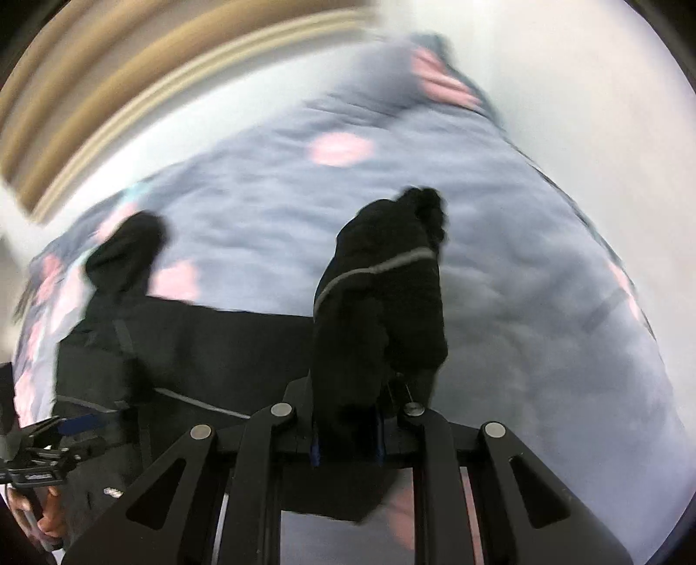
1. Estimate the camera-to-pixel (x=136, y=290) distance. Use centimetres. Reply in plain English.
Around 40 cm.
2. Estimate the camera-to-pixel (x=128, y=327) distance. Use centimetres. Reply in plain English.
Around 35 cm.
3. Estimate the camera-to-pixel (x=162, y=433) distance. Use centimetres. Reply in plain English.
Around 25 cm.
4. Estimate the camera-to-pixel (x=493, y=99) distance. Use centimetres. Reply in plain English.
Around 39 cm.
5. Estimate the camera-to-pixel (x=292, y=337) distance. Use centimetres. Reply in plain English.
Around 27 cm.
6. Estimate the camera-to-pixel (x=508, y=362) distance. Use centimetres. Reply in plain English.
Around 23 cm.
